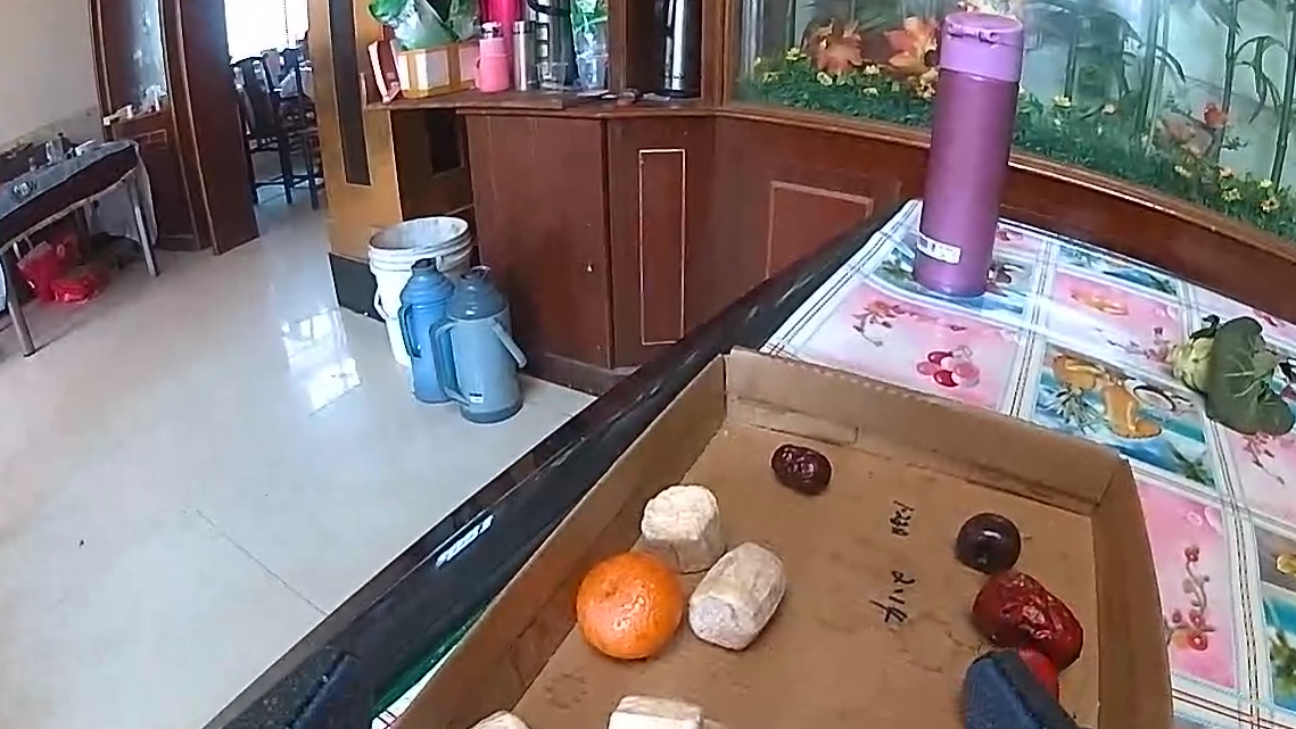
In pixel coordinates where y counts downward from the top row, which of the pale chunk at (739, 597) or the purple flask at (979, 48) has the larger y value?
The pale chunk

Should someone behind the camera, looking the same way, grab the purple flask with their left or right hand if they want to reach across their body?
Left

Putting the pale chunk into the spot the purple flask currently occupies means moving it which way in the image, right or left?
Right

If a gripper can open just wide enough to grasp the pale chunk, can it open wide enough to grasp the purple flask?
No

Using a heat-style depth colormap where near is light and far is dark, would the purple flask or the pale chunk be the lighter patch? Answer the pale chunk or the purple flask.
The pale chunk

To fill a windowsill from end to end, which would you need a greater number of, the purple flask or the pale chunk?
The pale chunk

